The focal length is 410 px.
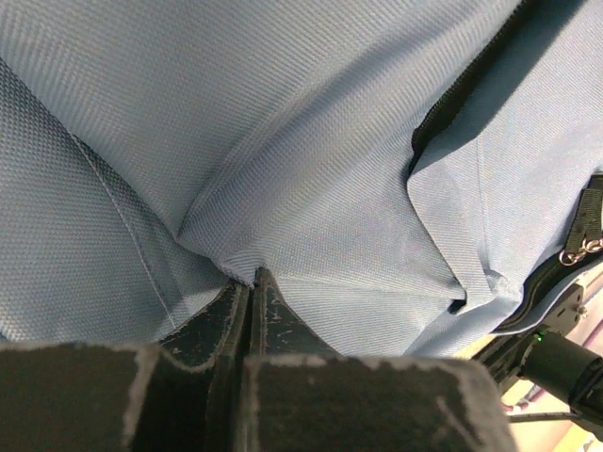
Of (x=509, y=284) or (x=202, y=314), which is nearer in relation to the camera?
(x=202, y=314)

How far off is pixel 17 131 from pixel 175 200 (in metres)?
0.044

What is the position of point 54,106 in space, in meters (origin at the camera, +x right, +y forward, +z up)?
(-0.058, 0.092, 0.028)

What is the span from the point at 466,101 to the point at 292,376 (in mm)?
166

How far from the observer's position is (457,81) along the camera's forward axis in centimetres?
16.2

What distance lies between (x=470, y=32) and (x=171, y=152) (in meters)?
0.103

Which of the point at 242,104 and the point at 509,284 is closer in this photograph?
the point at 242,104

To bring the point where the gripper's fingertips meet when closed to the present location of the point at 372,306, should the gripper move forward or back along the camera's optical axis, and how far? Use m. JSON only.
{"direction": "forward", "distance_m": 0.048}

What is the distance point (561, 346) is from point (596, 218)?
244mm

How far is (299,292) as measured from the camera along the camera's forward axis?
0.163 meters

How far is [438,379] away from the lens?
0.033m

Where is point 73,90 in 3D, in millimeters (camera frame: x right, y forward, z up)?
(-53, 91, 32)

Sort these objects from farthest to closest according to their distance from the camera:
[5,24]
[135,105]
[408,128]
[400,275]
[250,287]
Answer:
[400,275], [408,128], [250,287], [135,105], [5,24]

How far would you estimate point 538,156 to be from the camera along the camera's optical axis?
8.65 inches

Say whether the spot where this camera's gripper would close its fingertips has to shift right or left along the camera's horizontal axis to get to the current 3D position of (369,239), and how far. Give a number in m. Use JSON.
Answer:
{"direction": "right", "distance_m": 0.045}

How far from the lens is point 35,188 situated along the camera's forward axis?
98 mm

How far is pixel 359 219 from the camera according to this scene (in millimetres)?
164

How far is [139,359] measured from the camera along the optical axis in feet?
0.108

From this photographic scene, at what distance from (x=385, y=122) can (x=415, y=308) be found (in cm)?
11.7

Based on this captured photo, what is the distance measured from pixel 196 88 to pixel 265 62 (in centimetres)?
2.0

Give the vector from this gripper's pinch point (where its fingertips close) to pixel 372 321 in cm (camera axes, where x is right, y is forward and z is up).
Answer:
(5.1, 5.2, -2.8)

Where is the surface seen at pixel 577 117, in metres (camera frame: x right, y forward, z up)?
(0.143, 0.220, 0.057)

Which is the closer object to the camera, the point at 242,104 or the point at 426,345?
the point at 242,104

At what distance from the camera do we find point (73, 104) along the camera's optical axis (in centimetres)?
9.3

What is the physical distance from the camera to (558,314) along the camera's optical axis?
50.4 centimetres

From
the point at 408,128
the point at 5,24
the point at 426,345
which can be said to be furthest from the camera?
the point at 426,345

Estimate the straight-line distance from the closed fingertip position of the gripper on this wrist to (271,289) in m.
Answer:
0.035
